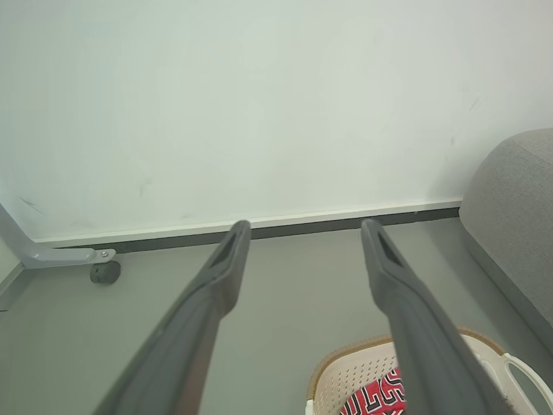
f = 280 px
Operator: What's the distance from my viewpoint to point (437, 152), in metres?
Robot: 0.675
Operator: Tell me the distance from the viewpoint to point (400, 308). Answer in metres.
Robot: 0.075
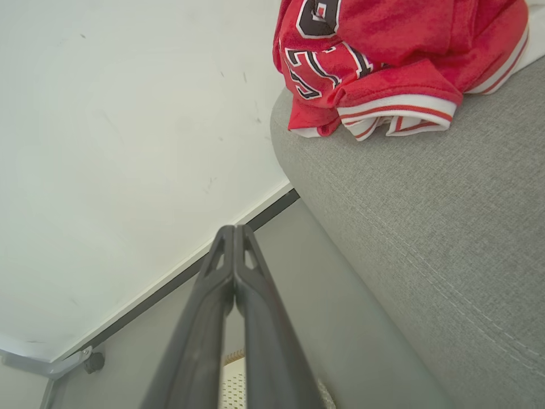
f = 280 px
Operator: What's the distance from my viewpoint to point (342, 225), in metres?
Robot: 0.299
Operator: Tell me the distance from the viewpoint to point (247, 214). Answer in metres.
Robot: 0.762
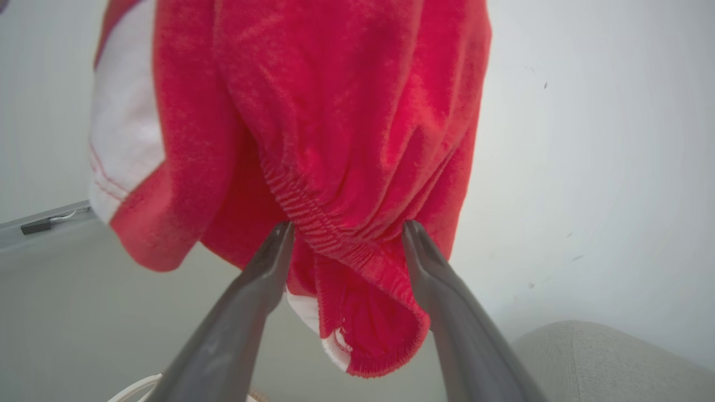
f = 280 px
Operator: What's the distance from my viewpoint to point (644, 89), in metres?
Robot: 0.355
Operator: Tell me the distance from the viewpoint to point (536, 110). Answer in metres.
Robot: 0.433
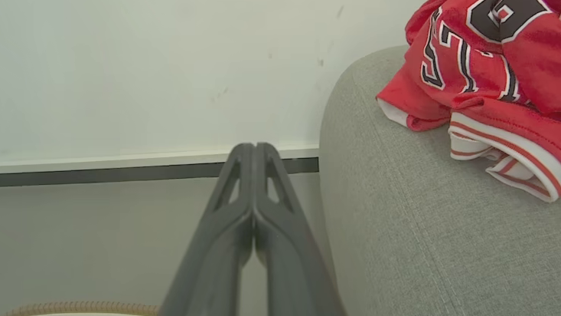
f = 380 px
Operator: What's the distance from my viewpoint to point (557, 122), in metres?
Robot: 0.238
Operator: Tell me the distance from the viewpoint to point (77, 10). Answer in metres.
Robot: 0.607
